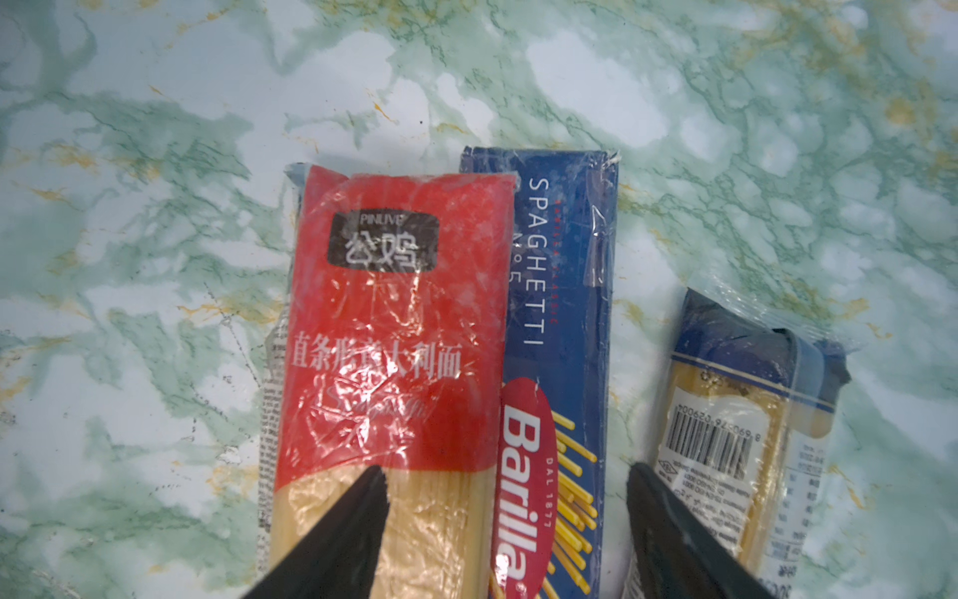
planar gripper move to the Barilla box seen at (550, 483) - 0.020 meters to the right; 0.040 meters down.
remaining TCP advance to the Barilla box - 0.028 meters.
